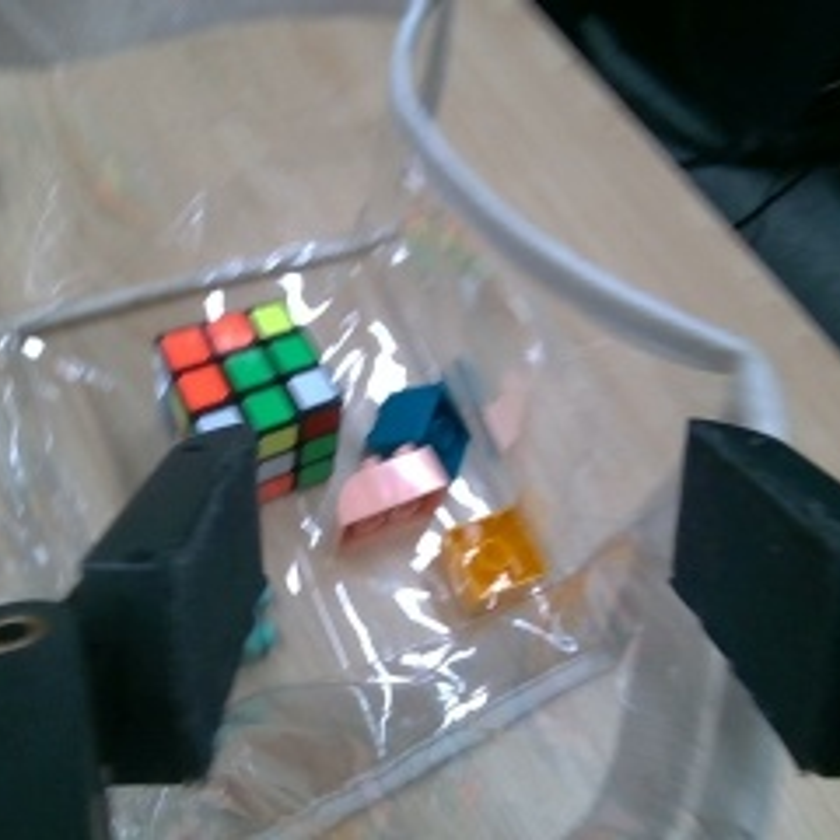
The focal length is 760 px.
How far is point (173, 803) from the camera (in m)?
0.254
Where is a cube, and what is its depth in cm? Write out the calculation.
Position in the image: (243, 376)
Opposite edges: (224, 316), (284, 495)
Apparent size = √((284 − 224)² + (495 − 316)²) = 189 px
Physical size ≈ 7.6 cm
Distance = focal length × physical size ÷ apparent size = 760 × 7.6 ÷ 189 = 30.6 cm
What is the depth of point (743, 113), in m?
1.576
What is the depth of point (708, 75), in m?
1.563
